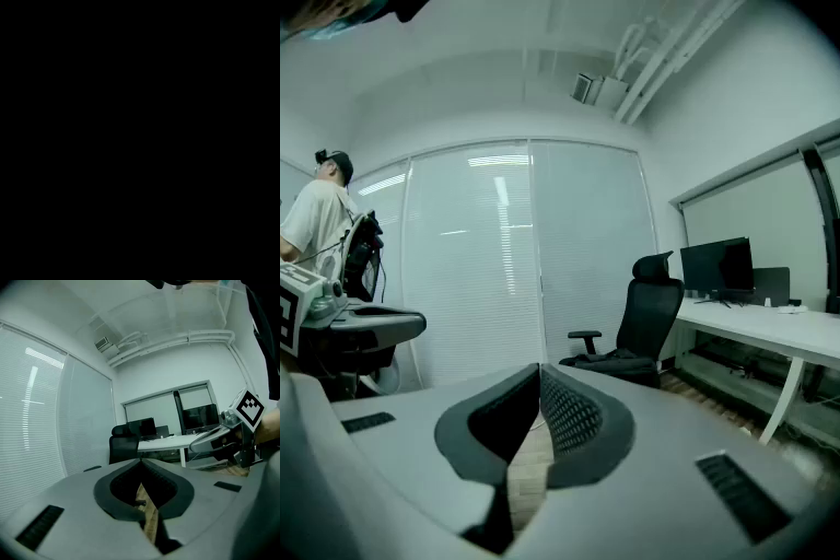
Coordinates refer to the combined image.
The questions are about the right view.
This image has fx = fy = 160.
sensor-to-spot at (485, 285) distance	1.29 m
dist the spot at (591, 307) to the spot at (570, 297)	0.22 m
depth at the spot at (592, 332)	1.24 m
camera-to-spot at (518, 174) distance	1.35 m
